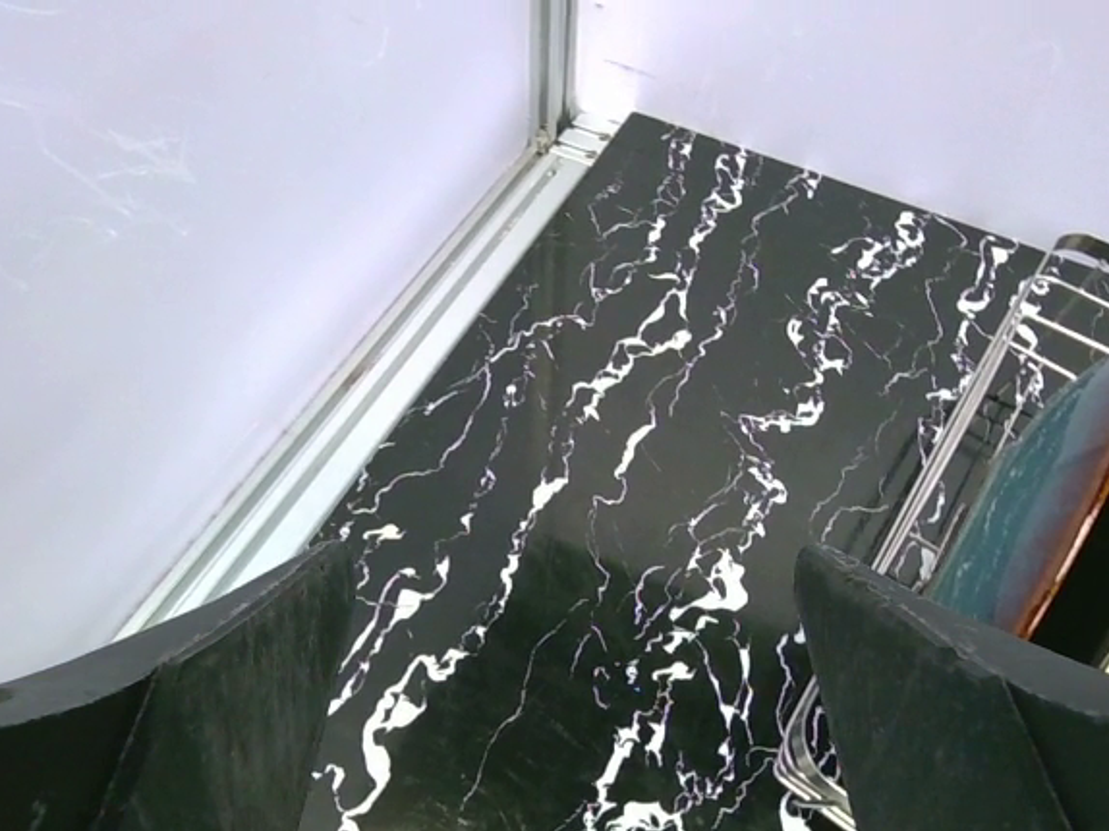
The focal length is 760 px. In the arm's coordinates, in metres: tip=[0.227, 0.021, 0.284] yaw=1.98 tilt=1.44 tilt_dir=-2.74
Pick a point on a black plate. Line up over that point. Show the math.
Black plate: pixel (1061, 493)
Where the gripper would land: (551, 804)
Error right in the picture ≈ 0.166 m
Error up in the picture ≈ 0.068 m
Picture right, in the arm's axes = (cos(yaw), sin(yaw)) = (cos(1.98), sin(1.98)) = (-0.398, 0.917)
Picture up, in the arm's axes = (-sin(yaw), cos(yaw)) = (-0.917, -0.398)
Move = error right × picture right + error up × picture up = 0.166 × (-0.398, 0.917) + 0.068 × (-0.917, -0.398) = (-0.128, 0.125) m
New position = tip + move = (0.227, 0.021) + (-0.128, 0.125) = (0.099, 0.146) m
Distance to move = √((-0.128)² + 0.125²) = 0.179 m
Already lined up (within 0.02 m)? 0.179 ≥ 0.02, so no
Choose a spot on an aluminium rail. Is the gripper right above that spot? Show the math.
Aluminium rail: pixel (385, 377)
Where the gripper would land: (551, 804)
Error right in the picture ≈ -0.127 m
Error up in the picture ≈ 0.275 m
Picture right, in the arm's axes = (cos(yaw), sin(yaw)) = (cos(1.98), sin(1.98)) = (-0.398, 0.917)
Picture up, in the arm's axes = (-sin(yaw), cos(yaw)) = (-0.917, -0.398)
Move = error right × picture right + error up × picture up = -0.127 × (-0.398, 0.917) + 0.275 × (-0.917, -0.398) = (-0.202, -0.226) m
New position = tip + move = (0.227, 0.021) + (-0.202, -0.226) = (0.025, -0.205) m
Distance to move = √((-0.202)² + (-0.226)²) = 0.303 m
Lined up (within 0.02 m)? 0.303 ≥ 0.02, so no
